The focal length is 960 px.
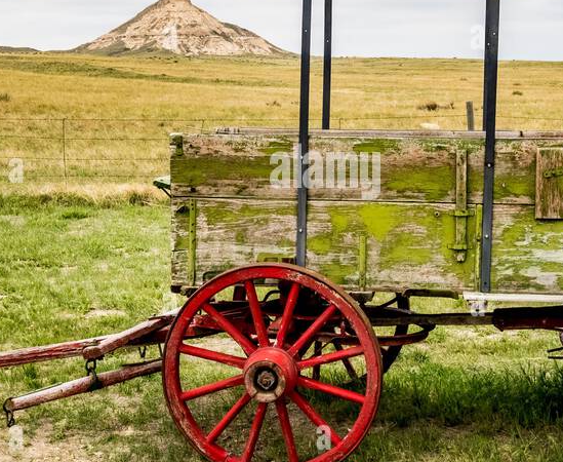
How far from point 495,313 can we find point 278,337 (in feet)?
4.24

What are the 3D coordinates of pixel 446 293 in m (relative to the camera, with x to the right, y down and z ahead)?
(0.92, 0.35, 5.34)

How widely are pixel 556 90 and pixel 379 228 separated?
58969mm

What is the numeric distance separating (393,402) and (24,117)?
31.7m

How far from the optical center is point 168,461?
5.89 meters

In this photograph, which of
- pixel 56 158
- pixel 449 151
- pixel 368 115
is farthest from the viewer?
pixel 368 115

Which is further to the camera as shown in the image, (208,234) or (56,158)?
(56,158)

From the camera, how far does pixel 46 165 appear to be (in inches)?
832

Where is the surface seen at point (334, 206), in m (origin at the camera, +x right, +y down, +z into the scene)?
(0.30, -0.14, 5.38)

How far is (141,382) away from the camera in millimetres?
7508

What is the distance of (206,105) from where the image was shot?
158 ft

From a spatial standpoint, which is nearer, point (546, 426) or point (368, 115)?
point (546, 426)

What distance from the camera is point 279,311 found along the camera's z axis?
590 centimetres

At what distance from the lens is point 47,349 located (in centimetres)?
593

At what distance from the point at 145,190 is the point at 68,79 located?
51.1m

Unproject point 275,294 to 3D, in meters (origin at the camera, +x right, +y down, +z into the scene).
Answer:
(-0.04, 0.45, 6.82)

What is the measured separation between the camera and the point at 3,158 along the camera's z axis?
2130 cm

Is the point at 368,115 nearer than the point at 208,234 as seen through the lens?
No

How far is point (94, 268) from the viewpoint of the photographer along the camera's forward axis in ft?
36.9

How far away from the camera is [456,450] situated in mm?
5840

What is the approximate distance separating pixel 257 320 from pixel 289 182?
2.63 feet

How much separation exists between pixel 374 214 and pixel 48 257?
285 inches

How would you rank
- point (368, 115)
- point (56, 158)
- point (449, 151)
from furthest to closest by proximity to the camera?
point (368, 115) > point (56, 158) > point (449, 151)
